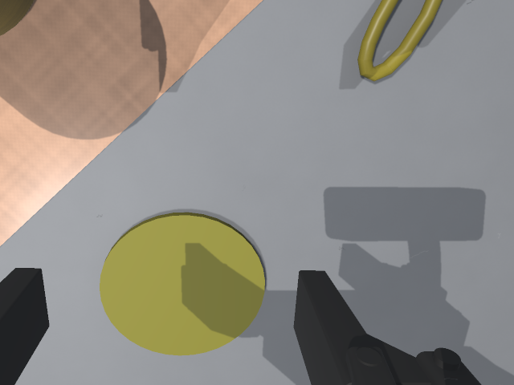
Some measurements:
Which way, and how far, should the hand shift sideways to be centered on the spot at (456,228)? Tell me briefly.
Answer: Looks like 6.0 inches to the right.
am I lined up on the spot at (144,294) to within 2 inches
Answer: No
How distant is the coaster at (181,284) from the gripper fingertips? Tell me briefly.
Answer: 4.5 inches from the fingertips.
